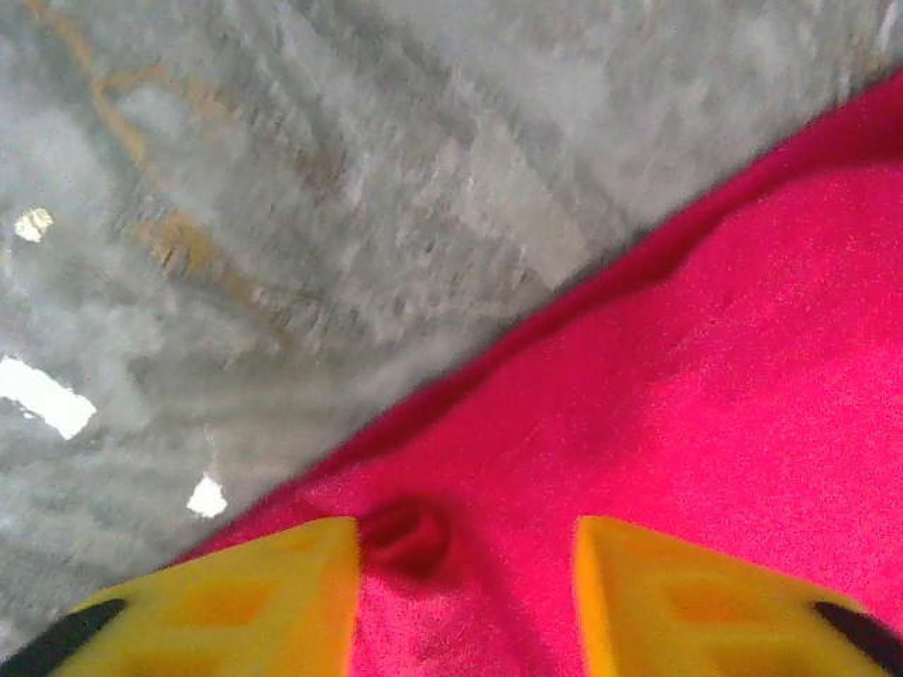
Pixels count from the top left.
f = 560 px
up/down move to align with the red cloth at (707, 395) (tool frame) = up by 2 centimeters
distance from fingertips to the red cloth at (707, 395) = 5 centimeters
